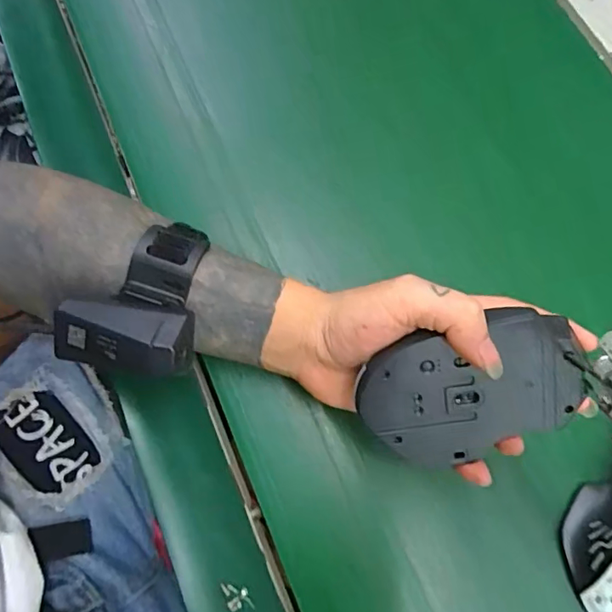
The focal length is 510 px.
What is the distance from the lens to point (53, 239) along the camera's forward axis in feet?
0.890

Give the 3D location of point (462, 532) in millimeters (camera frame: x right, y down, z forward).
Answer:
(96, 137, 340)

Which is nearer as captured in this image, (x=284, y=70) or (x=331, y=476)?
(x=331, y=476)

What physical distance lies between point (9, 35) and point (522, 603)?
544 mm

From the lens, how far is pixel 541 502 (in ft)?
1.133

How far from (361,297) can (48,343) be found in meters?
0.328

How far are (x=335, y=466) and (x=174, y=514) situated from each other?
0.103m

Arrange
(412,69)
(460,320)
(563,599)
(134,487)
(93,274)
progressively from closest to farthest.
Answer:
1. (460,320)
2. (93,274)
3. (563,599)
4. (134,487)
5. (412,69)

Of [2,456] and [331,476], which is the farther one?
[2,456]

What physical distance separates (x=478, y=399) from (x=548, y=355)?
41 millimetres

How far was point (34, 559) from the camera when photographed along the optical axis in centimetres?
38.5

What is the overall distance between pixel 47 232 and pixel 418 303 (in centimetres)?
20.1

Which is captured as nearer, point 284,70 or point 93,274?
point 93,274

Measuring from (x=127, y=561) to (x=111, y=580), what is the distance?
0.091 ft

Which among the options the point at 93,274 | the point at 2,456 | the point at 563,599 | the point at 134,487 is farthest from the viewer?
the point at 134,487

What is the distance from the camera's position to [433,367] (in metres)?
0.261

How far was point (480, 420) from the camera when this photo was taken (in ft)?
0.895

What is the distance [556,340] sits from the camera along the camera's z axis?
0.848 ft

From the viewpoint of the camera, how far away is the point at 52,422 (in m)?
0.440

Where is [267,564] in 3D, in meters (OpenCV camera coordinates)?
(-0.023, 0.146, 0.316)

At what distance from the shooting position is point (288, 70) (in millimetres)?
682

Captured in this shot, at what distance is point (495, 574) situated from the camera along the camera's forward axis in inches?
13.17

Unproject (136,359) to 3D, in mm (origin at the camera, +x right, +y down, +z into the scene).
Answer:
(-83, 24, 250)
